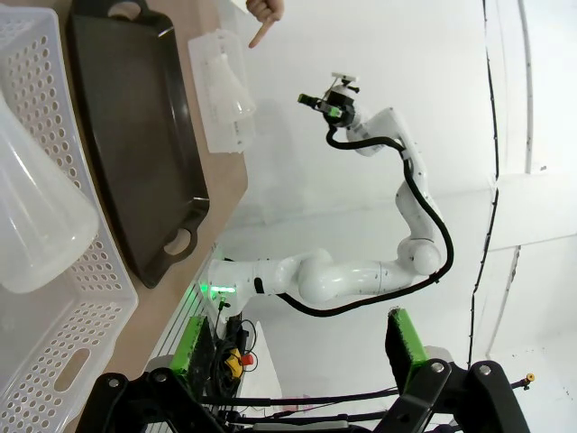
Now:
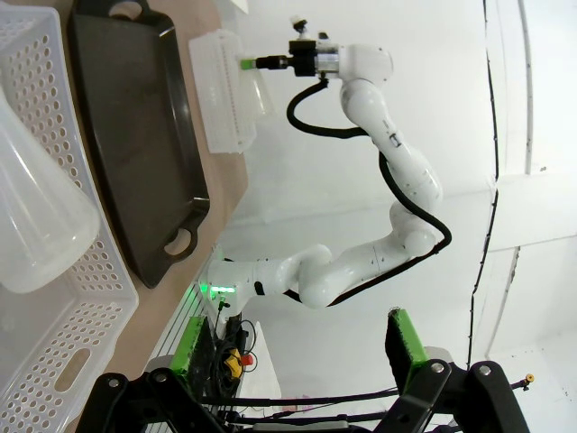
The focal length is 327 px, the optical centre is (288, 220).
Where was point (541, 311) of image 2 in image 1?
[541, 310]
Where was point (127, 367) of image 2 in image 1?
[127, 367]
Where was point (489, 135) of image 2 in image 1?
[489, 135]
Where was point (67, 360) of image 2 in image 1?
[66, 360]
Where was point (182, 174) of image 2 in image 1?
[182, 174]
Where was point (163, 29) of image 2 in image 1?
[162, 29]
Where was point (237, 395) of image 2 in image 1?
[238, 395]
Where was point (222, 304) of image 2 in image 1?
[222, 304]
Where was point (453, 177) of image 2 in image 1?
[453, 176]
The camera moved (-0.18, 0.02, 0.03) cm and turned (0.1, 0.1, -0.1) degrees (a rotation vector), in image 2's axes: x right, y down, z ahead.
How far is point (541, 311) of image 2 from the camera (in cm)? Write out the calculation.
Match in image 1: (541, 310)
Lens distortion: too large to triangulate
Depth ~ 193.7 cm
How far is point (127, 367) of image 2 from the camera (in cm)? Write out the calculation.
Match in image 1: (127, 367)
Lens distortion: too large to triangulate
Depth ~ 35.2 cm
